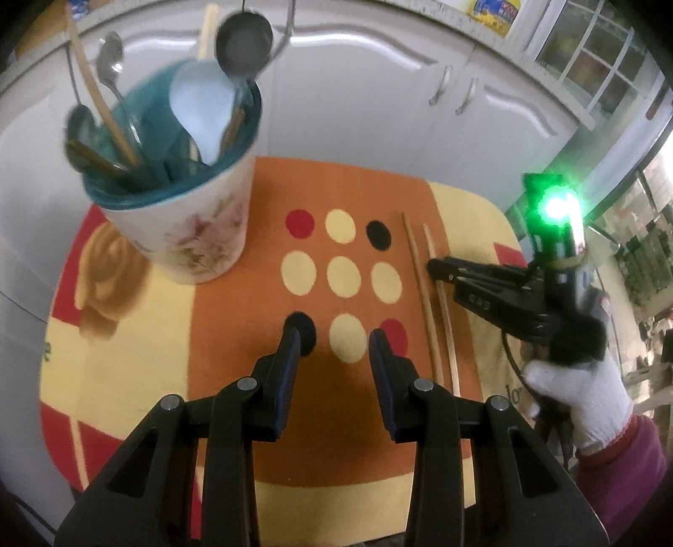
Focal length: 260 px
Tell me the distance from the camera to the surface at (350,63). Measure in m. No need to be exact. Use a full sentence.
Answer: From the lens, the surface at (350,63) is about 0.38 m away.
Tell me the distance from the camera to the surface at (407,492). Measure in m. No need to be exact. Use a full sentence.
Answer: From the lens, the surface at (407,492) is about 0.15 m away.
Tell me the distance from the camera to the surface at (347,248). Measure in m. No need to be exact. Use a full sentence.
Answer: From the lens, the surface at (347,248) is about 0.25 m away.
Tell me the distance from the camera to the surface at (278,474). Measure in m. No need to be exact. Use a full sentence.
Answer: From the lens, the surface at (278,474) is about 0.14 m away.
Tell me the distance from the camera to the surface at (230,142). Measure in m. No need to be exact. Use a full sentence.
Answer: From the lens, the surface at (230,142) is about 0.14 m away.
